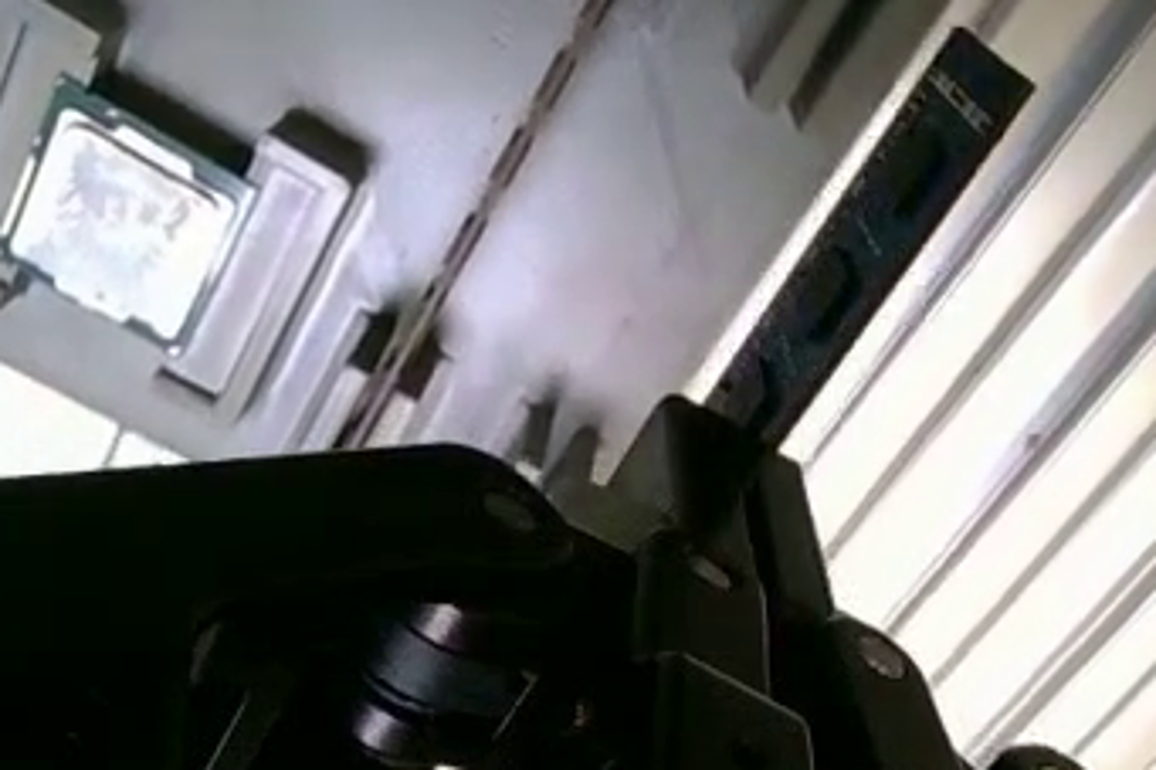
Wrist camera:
<question>Report the longest visible dimension of the ram. Give it in mm. Digits only.</question>
<answer>48</answer>
